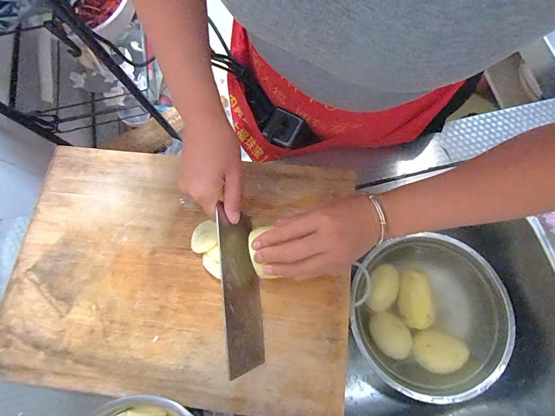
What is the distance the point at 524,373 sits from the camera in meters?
0.426

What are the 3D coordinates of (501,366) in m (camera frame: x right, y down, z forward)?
(0.343, 0.240, 0.452)

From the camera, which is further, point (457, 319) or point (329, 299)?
point (457, 319)

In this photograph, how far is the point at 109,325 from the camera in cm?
40.6

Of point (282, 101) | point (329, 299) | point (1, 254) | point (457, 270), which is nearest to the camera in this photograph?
point (329, 299)

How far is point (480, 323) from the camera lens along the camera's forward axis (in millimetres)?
496

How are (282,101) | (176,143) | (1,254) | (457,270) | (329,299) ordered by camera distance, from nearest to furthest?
(329,299) < (282,101) < (1,254) < (457,270) < (176,143)

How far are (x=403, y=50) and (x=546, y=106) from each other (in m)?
0.443

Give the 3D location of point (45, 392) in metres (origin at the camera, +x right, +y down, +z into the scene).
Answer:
(-0.303, 0.241, 0.425)

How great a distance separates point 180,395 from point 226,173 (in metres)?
0.271

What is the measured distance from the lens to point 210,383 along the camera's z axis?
1.223ft

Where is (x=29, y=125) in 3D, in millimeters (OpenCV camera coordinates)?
(-453, -154, 572)

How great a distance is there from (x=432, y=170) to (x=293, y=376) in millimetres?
338

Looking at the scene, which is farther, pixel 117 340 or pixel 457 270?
pixel 457 270

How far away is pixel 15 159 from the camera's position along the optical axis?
0.556 meters

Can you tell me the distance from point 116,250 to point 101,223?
47 mm

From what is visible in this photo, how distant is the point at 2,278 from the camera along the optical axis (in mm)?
468

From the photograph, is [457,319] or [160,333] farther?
[457,319]

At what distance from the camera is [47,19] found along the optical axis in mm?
386

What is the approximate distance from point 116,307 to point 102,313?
20 millimetres

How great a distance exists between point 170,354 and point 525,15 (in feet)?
1.486

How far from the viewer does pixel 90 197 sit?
0.454 metres

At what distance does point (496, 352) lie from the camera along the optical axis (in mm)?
466
